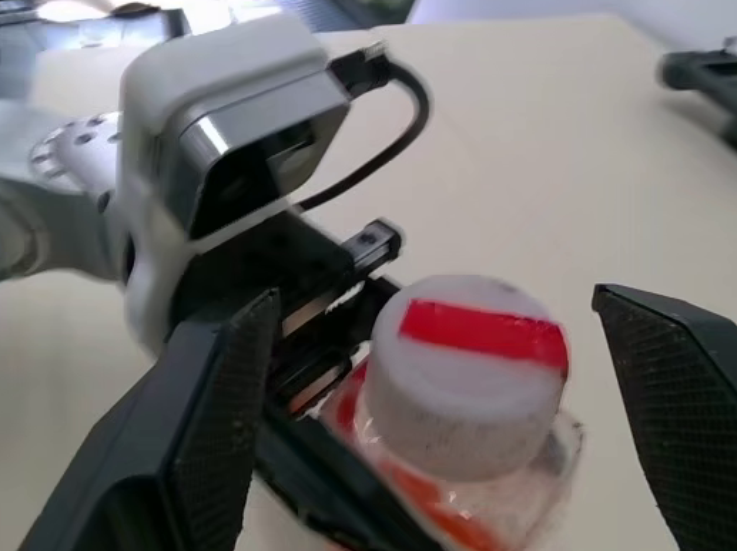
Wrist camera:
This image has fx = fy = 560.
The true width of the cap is 37 millimeters.
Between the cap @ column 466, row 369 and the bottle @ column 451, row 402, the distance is 7 millimeters.
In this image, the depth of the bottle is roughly 100 millimeters.
